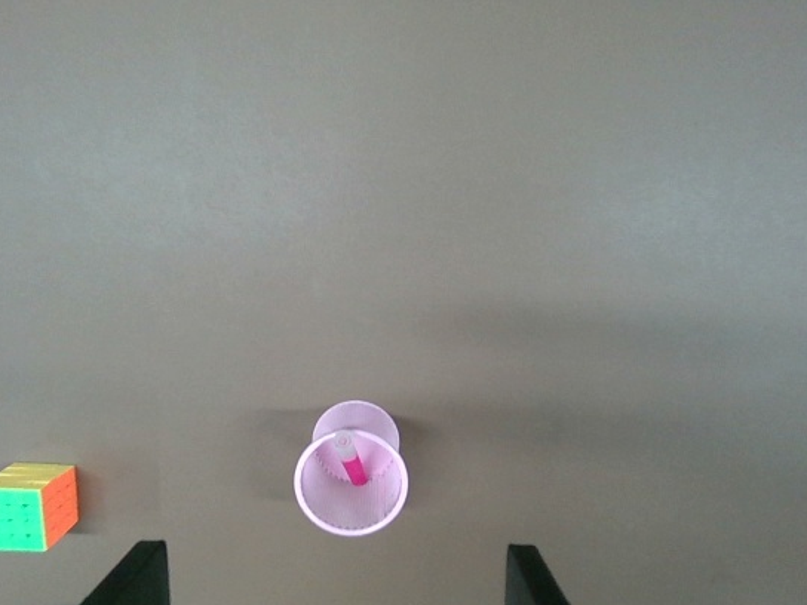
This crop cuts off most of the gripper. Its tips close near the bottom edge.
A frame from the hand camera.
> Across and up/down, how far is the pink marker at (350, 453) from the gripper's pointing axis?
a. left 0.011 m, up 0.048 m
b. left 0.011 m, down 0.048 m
b.
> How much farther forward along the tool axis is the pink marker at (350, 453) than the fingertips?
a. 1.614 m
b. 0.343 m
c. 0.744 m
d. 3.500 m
b.
